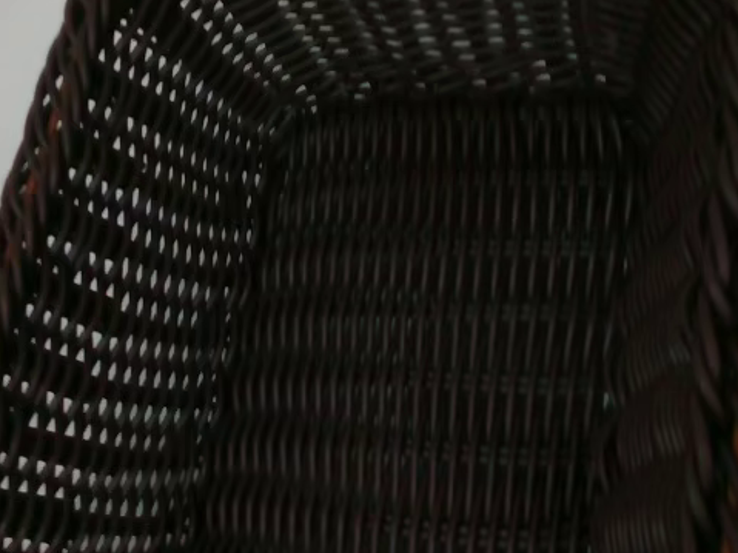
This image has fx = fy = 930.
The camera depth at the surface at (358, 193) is 13 inches.
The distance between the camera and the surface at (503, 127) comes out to 13 inches.
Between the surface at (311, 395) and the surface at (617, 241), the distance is 5 inches.
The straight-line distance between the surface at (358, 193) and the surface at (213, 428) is 4 inches.
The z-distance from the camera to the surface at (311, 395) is 13 inches.
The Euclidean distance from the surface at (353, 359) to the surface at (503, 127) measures 4 inches.
